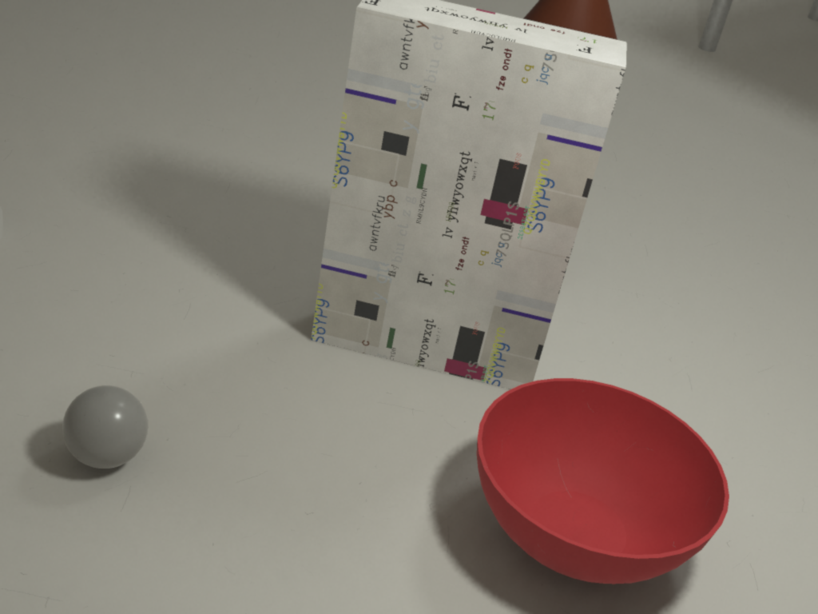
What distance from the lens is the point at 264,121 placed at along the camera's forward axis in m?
1.209

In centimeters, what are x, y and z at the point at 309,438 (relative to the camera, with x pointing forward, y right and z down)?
(78.4, -7.5, 9.8)

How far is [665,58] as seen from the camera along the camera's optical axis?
161.2 cm

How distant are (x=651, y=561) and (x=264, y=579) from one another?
0.802 feet

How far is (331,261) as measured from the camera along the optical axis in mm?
836

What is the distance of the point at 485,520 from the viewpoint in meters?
0.744

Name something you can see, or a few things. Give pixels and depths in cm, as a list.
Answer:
- bowl (598,480): 78.6 cm
- ball (105,427): 69.2 cm

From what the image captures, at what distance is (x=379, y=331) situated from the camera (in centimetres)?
86.4

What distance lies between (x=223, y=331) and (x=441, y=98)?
0.909ft

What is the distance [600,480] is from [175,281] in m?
0.405

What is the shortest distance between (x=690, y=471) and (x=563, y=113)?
27.1cm

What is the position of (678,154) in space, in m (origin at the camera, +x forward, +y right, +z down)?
(1.323, 0.341, -0.192)

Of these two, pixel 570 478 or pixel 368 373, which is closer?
pixel 570 478

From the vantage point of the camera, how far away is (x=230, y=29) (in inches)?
55.90

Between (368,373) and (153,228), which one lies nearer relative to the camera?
(368,373)

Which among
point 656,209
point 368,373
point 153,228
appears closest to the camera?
point 368,373

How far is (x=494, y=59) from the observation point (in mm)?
722

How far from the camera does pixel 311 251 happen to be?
3.273 feet
